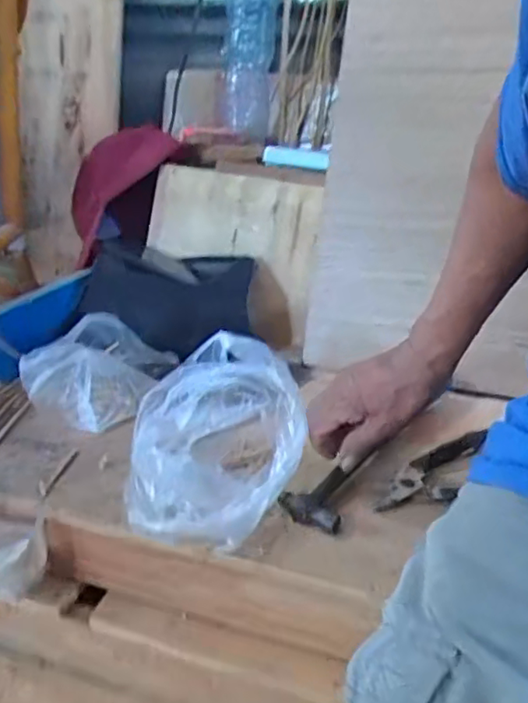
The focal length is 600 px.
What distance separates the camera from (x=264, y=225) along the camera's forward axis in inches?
32.01

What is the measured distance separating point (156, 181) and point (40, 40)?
33.3cm

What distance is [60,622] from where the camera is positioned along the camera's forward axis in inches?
18.97

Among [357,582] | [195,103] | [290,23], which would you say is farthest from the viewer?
[195,103]

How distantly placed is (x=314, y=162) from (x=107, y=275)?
32.1cm

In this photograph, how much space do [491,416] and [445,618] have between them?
0.427 meters

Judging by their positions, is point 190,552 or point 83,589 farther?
point 83,589

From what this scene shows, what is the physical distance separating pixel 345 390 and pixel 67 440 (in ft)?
0.912

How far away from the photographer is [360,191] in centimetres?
74.6

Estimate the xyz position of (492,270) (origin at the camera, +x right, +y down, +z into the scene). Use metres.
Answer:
(0.165, -0.059, 0.432)

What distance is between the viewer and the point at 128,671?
0.475 m

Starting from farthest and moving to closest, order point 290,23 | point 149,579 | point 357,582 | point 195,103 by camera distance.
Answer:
1. point 195,103
2. point 290,23
3. point 149,579
4. point 357,582

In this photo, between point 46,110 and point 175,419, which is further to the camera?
point 46,110

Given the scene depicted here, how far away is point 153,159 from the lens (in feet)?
2.830

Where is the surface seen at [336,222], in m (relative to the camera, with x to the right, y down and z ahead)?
(0.093, -0.166, 0.767)

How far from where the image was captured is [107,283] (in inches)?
29.50

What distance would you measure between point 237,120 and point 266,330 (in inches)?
14.16

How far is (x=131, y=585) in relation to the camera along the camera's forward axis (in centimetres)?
48.2

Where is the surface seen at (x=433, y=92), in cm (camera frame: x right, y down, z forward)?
(20.1, -30.8, 70.7)

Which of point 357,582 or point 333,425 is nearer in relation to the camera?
point 357,582

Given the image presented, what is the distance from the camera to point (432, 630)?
30.2cm

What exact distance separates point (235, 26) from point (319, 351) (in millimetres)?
520

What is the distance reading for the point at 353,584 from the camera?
423 mm
